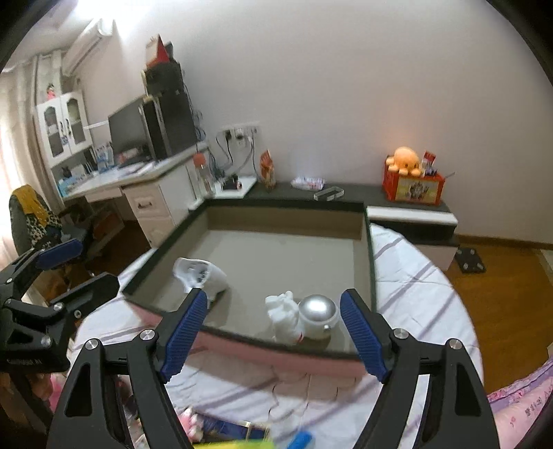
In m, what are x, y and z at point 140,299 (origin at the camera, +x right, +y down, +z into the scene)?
(-0.177, 0.085, 0.237)

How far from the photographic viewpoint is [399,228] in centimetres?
91.3

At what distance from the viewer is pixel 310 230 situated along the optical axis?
0.343 metres

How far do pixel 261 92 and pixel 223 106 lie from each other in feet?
0.837

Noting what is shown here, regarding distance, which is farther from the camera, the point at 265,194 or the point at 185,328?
the point at 265,194

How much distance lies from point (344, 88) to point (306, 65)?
241mm

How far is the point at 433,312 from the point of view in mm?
190

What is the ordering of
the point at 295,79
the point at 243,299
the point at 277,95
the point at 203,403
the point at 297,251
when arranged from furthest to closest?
the point at 277,95 > the point at 295,79 > the point at 297,251 > the point at 243,299 > the point at 203,403

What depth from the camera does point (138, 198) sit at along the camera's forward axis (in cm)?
97.2

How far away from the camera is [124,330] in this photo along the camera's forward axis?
224 millimetres

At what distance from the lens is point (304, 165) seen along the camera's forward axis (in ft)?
4.039

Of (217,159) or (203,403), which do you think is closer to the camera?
(203,403)

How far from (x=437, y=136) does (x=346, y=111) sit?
58.1 centimetres

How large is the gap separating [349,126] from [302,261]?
1.041m

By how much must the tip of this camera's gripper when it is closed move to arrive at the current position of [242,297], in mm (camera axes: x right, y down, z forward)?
(-39, 40, 131)

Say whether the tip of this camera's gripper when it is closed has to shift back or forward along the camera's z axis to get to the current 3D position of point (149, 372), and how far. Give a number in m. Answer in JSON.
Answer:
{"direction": "back", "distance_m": 0.079}

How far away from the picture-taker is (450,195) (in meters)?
1.036

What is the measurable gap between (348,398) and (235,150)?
4.411 ft

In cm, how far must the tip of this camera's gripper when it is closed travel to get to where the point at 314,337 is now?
9.4

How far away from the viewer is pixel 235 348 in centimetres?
17.4

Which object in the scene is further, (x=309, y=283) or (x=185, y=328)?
(x=309, y=283)

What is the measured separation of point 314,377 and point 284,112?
1.221m

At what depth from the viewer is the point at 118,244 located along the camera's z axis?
5.807 ft

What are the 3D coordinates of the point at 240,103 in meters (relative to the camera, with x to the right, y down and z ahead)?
(-0.188, -0.788, 1.072)

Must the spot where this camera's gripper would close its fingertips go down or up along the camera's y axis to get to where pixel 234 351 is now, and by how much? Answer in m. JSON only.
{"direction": "down", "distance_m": 0.072}

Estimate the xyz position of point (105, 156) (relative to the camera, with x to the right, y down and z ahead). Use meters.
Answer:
(-1.593, -0.765, 1.460)

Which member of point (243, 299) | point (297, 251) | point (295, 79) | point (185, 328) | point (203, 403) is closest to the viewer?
point (185, 328)
